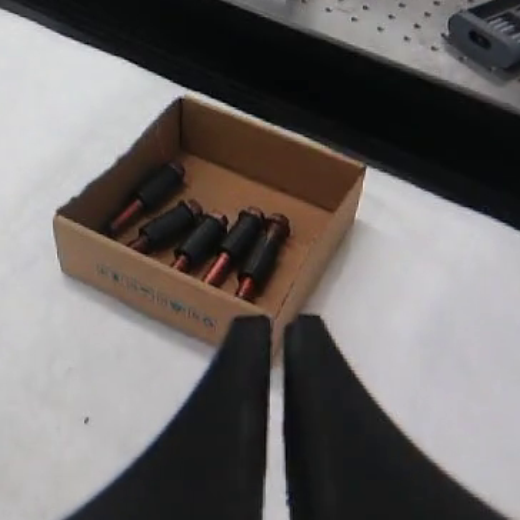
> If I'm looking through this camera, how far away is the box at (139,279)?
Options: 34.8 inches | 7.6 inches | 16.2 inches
16.2 inches
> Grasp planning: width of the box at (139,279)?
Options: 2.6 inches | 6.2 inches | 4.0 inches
6.2 inches
